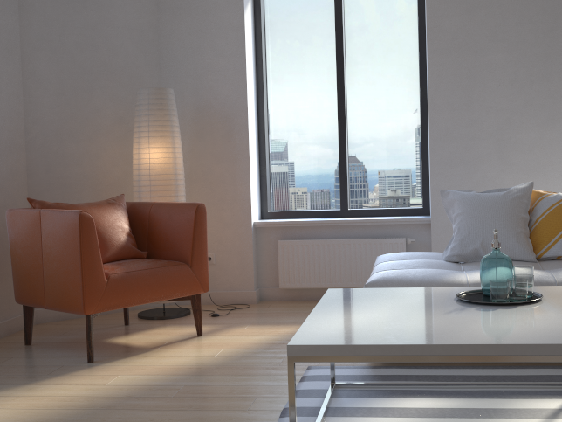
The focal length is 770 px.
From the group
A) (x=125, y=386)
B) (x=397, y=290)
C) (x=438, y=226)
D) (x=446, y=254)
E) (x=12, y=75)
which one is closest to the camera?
(x=397, y=290)

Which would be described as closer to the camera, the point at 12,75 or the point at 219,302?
the point at 12,75

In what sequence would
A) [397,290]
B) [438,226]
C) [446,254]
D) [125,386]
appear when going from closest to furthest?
1. [397,290]
2. [125,386]
3. [446,254]
4. [438,226]

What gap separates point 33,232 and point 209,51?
80.1 inches

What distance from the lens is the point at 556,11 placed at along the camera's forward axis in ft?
17.2

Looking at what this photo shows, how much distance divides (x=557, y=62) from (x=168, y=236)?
2891 millimetres

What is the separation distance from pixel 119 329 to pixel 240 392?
175 centimetres

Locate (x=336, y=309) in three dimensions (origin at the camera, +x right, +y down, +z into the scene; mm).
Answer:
(205, 365, 2854)

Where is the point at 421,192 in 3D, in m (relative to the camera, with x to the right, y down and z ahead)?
(1.08, -0.14, 5.92)

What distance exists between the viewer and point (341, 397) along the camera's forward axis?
323 centimetres

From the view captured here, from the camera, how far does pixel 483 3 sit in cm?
531

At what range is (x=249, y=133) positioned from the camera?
5670 millimetres

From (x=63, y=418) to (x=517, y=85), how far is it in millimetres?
3727

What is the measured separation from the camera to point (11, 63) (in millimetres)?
5063

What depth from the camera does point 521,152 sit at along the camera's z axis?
17.5 ft

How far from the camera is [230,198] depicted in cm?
571

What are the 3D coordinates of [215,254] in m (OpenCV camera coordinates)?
(-0.48, 0.32, 5.75)

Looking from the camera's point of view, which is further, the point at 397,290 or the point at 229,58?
the point at 229,58

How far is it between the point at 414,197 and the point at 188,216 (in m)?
2.07

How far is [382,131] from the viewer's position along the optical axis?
5948 millimetres

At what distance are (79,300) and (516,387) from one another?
7.22 ft

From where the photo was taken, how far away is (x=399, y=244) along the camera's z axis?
218 inches

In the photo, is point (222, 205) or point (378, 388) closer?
point (378, 388)
